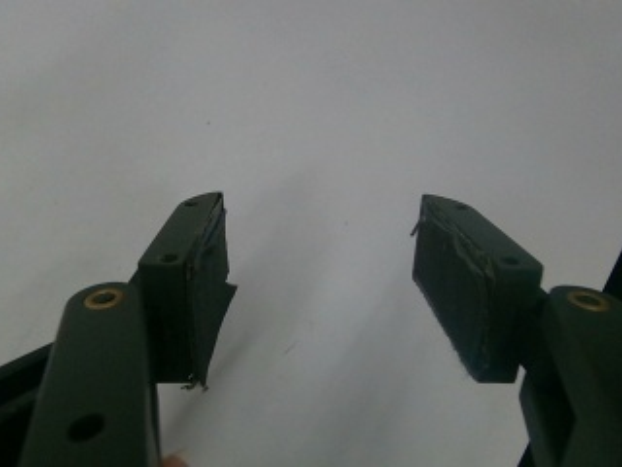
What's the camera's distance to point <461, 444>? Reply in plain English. The z-distance from the camera to point <461, 444> is 5.7in.
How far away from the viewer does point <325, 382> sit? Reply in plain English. In camera coordinates, point <325, 382> has a depth of 5.5in.
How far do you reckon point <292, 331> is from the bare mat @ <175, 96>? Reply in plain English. In the real scene, point <292, 331> and the bare mat @ <175, 96> are separated by 3.8in, point to point.
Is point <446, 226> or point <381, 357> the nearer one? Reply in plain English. Out of point <446, 226> and point <381, 357>, closest to the camera is point <446, 226>.
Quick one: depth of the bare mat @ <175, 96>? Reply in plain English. The bare mat @ <175, 96> has a depth from the camera of 6.1in.
